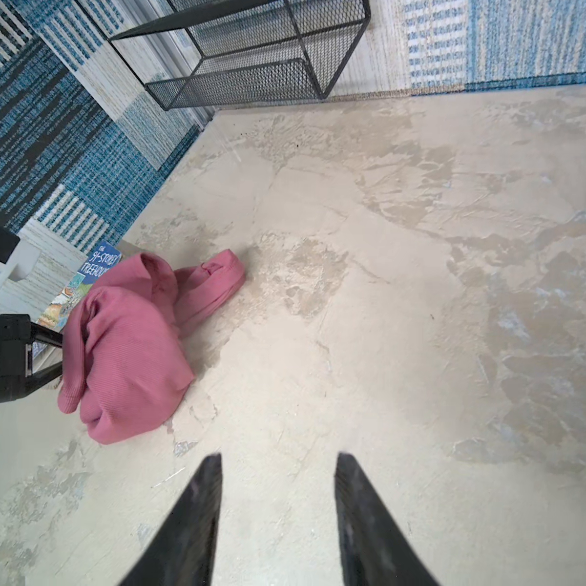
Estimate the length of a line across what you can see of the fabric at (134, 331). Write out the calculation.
Real span ≈ 11.2 cm
Edge pixels: (79, 303), (185, 357)
Apparent span = √((185 - 79)² + (357 - 303)²) = 119 px
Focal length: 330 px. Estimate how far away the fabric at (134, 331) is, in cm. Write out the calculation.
Distance from the camera = focal length · real span / apparent span = 330 · 11.2 / 119 = 31.1 cm
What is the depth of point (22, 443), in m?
0.426
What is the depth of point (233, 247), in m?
0.424
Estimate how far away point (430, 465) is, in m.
0.220
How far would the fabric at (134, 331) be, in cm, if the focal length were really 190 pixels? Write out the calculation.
Distance from the camera = focal length · real span / apparent span = 190 · 11.2 / 119 = 17.9 cm
